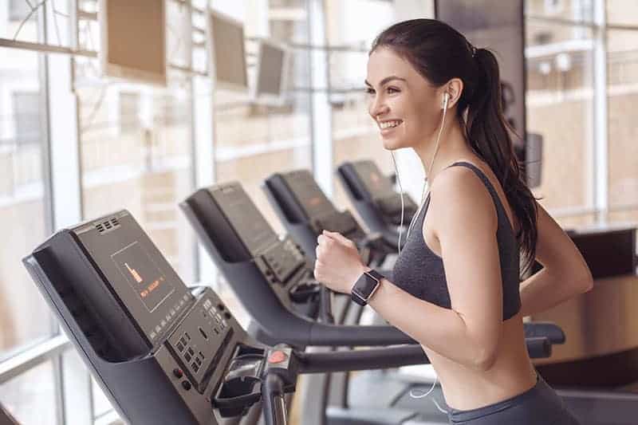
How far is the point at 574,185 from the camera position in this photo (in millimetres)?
9359

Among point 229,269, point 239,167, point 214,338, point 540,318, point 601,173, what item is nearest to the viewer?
point 214,338

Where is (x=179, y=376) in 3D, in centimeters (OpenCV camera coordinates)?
(-24, 28, 151)

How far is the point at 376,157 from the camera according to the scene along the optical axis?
25.8ft

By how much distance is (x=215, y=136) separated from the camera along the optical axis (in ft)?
16.7

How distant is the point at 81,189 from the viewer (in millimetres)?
3551

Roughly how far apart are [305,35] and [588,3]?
3.40m

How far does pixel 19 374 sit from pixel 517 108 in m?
2.56

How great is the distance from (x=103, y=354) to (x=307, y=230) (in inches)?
67.8

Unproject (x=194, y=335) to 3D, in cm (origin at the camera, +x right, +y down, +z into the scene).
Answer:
(-24, 24, 171)

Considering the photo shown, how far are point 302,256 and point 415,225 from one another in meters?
1.42

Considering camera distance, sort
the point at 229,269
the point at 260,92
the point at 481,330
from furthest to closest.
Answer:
the point at 260,92, the point at 229,269, the point at 481,330

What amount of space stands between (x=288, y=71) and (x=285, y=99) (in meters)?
0.83

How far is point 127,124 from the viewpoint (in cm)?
490

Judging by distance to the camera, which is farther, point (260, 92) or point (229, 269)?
point (260, 92)

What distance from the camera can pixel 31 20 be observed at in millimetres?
3188

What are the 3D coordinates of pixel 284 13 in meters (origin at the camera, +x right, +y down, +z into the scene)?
(-0.26, -1.49, 6.64)

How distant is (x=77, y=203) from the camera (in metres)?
3.53

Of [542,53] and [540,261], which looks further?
[542,53]

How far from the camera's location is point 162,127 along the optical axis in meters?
5.42

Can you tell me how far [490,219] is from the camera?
1.42m

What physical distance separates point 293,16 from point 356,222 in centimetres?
341

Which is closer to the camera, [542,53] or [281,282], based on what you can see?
[281,282]
